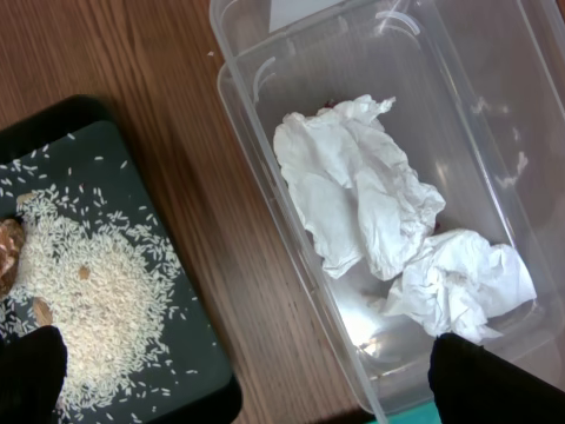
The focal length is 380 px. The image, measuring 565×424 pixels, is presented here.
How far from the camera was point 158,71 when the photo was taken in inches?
12.26

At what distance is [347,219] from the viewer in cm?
29.7

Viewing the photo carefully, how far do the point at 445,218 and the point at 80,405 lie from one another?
351mm

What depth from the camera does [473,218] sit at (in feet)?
1.124

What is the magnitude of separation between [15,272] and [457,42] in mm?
411

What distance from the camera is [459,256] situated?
0.310m

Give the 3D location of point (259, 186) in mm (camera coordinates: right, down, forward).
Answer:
(-20, -21, 322)

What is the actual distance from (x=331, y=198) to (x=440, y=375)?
20.1 cm

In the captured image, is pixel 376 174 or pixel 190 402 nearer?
pixel 376 174

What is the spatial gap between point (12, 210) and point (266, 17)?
257mm

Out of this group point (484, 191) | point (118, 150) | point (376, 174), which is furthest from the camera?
point (484, 191)

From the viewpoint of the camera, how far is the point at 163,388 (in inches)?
12.46

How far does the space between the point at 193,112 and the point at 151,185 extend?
2.79 inches

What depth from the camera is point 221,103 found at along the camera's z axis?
1.041 feet

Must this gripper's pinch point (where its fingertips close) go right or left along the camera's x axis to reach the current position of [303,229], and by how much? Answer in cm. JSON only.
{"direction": "right", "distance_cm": 2.4}

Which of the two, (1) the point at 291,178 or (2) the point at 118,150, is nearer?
(1) the point at 291,178

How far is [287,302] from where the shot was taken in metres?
0.328

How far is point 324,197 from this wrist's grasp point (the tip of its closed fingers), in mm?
203

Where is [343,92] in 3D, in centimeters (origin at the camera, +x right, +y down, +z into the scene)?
(5.0, -10.1, 32.8)

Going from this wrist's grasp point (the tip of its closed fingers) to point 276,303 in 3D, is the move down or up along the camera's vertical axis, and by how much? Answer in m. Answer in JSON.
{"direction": "down", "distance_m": 0.044}

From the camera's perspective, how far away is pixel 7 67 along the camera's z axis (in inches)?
11.79

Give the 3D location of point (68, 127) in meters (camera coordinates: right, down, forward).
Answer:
(-0.173, -0.068, 0.296)

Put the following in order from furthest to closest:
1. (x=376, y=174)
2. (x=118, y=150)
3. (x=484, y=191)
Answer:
(x=484, y=191) > (x=118, y=150) > (x=376, y=174)

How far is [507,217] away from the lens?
342mm

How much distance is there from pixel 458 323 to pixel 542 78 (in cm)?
18.8

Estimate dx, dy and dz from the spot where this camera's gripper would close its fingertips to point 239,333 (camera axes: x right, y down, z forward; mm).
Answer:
(-28, 70, 231)

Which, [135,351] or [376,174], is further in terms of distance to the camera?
[135,351]
